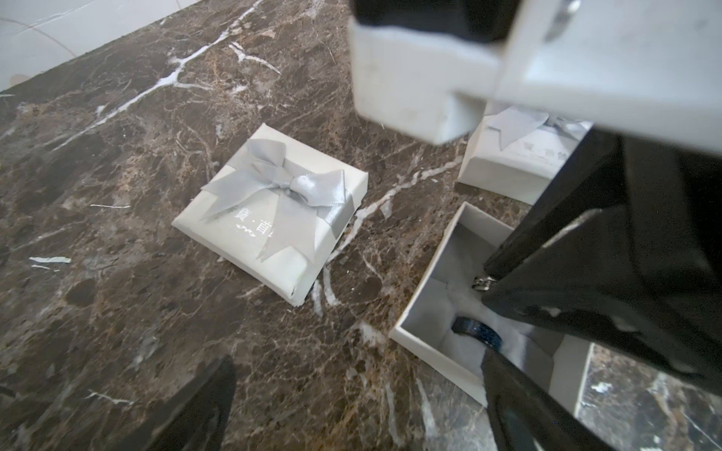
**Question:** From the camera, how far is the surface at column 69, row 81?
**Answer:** 227 mm

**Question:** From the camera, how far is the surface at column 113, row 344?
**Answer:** 137 mm

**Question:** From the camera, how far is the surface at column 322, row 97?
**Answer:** 217 mm

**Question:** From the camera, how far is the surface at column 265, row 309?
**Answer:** 144 mm

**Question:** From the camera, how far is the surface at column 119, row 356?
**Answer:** 134 mm

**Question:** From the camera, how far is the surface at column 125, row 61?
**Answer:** 240 mm

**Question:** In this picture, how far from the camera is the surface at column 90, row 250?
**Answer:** 160 mm

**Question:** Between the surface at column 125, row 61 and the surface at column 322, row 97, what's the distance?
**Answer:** 197 mm

